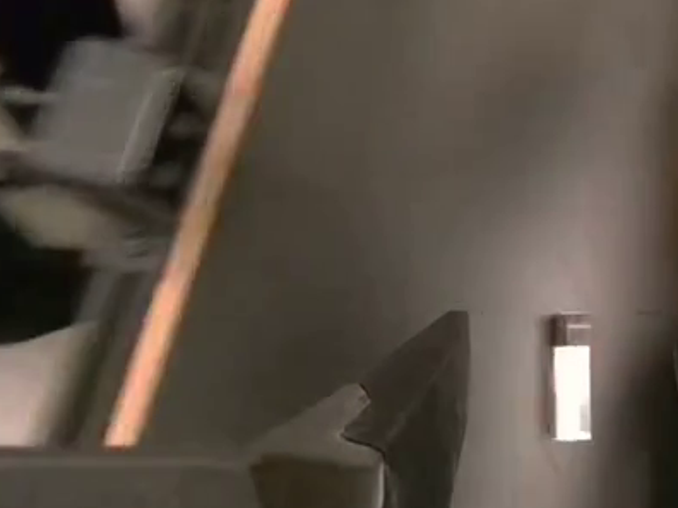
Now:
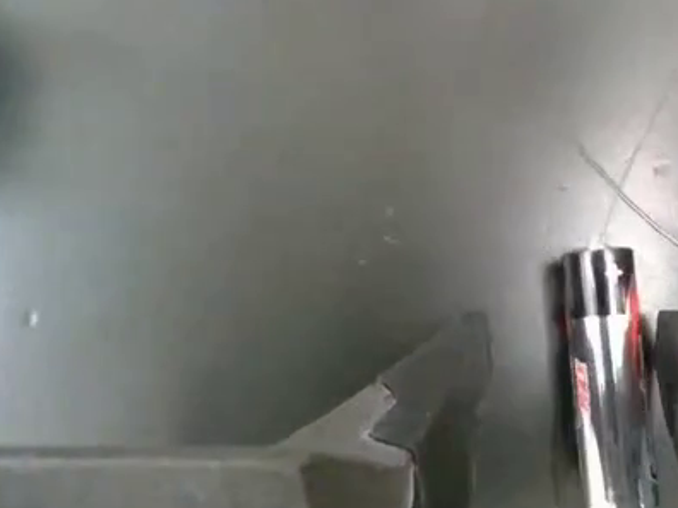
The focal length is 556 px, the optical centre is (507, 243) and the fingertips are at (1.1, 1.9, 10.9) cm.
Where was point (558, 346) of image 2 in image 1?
[542, 365]
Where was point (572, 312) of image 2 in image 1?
[558, 345]
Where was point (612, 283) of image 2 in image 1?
[584, 332]
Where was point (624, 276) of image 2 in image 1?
[590, 329]
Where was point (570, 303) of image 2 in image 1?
[558, 340]
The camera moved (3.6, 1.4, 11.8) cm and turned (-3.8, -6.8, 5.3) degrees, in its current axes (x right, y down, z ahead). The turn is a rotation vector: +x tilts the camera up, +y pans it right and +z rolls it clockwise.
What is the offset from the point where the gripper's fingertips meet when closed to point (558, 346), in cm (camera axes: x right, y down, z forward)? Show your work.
Match in image 1: (542, 365)
Lens distortion: small
With the camera's turn undone = (542, 365) rotated by (3.8, 6.8, -5.3) degrees = (618, 322)
Parallax in x = 618 - 558 = 60 px
Pixels from centre = 618 - 507 = 111 px
Depth = (focal length * move right - pixels from centre * move ahead) / parallax = (556 * 3.6 - 111 * 11.8) / 60 = (2001.6 - 1309.8) / 60 = 691.8 / 60 = 11.5 cm
Right of the camera = (x - centre x) * depth / focal length = (558 - 507) * 11.5 / 556 = 1.1 cm
Down from the camera = (y - centre y) * depth / focal length = (346 - 243) * 11.5 / 556 = 2.1 cm
From the fingertips = (right, down, depth) - fingertips = (1.1, 2.1, 11.5) - (1.1, 1.9, 10.9) = (0.0, 0.2, 0.6) cm
Between the fingers? yes
